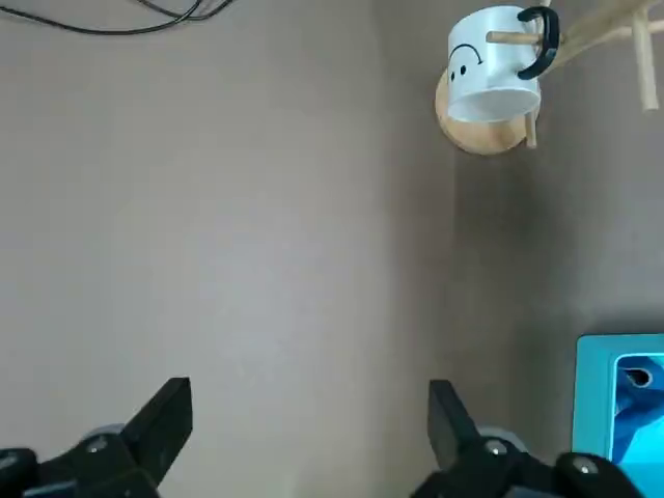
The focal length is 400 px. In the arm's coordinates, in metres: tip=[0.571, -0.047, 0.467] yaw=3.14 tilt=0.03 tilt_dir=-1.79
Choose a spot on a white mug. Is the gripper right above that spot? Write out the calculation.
White mug: pixel (492, 77)
Where the gripper would land: (331, 257)
Error right in the image ≈ 0.157 m
Error up in the image ≈ 0.195 m
Image right, in the arm's axes = (cos(yaw), sin(yaw)) = (cos(3.14), sin(3.14)) = (-1.000, 0.002)
Image up, in the arm's axes = (-sin(yaw), cos(yaw)) = (-0.002, -1.000)
Move = error right · image right + error up · image up = 0.157 · (-1.000, 0.002) + 0.195 · (-0.002, -1.000) = (-0.157, -0.195) m
Target = tip + move = (0.571, -0.047) + (-0.157, -0.195) = (0.414, -0.242) m
Distance to move = √((-0.157)² + (-0.195)²) = 0.250 m
Lined up (within 0.02 m)? 0.250 ≥ 0.02, so no
